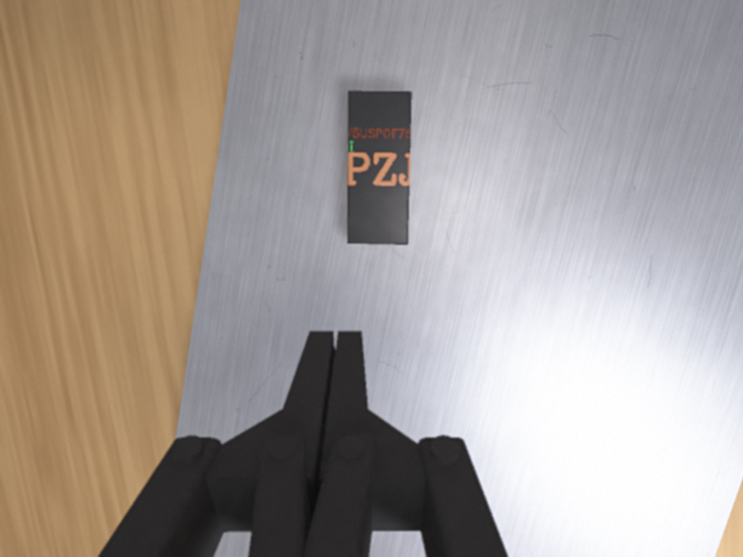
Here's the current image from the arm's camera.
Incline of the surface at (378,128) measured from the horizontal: 0 deg
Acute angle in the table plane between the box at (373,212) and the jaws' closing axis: 89 deg
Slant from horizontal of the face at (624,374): 0 deg
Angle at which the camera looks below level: 79 deg
